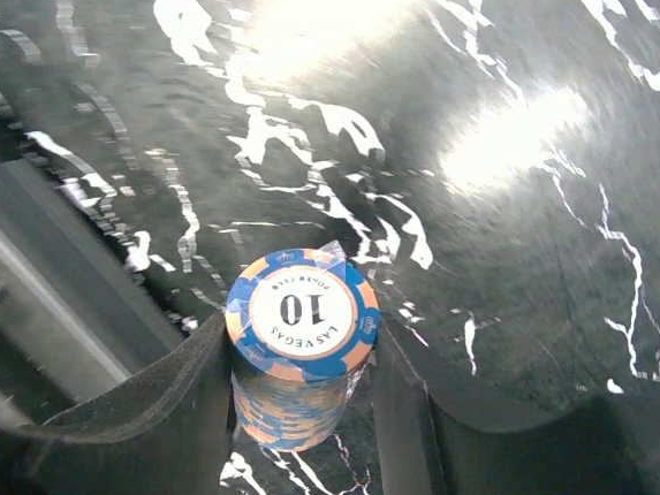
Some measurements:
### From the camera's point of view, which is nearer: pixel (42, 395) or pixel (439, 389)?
pixel (439, 389)

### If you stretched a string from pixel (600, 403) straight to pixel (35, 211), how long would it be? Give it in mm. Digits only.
212

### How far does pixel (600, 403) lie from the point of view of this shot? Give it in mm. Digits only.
34

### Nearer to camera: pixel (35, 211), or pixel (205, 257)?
pixel (35, 211)

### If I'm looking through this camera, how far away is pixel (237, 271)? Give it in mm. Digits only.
227

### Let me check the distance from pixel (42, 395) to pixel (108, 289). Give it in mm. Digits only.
61

